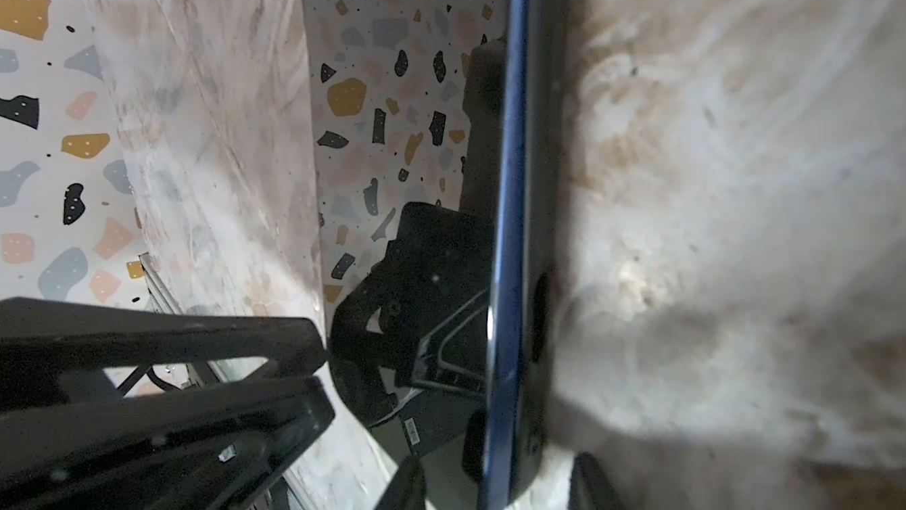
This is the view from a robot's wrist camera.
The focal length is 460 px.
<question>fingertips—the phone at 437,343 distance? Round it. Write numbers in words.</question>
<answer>three centimetres</answer>
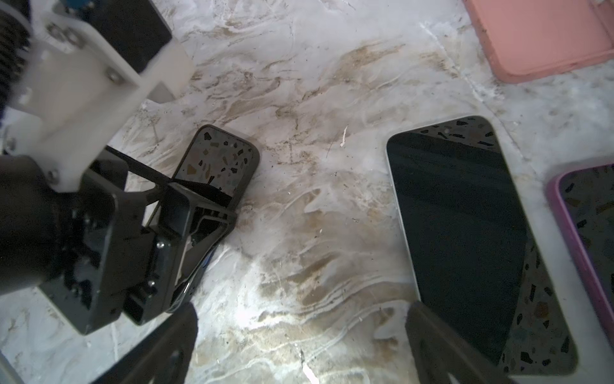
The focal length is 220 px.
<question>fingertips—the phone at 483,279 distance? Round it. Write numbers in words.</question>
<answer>eleven centimetres</answer>
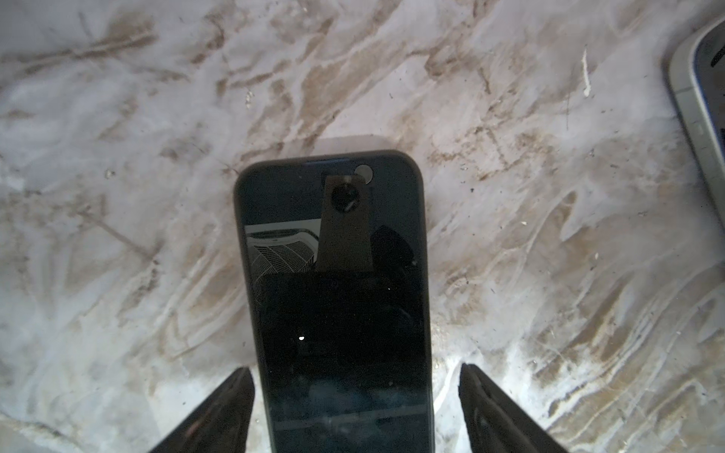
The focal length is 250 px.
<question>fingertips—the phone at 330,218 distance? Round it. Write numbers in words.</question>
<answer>six centimetres</answer>
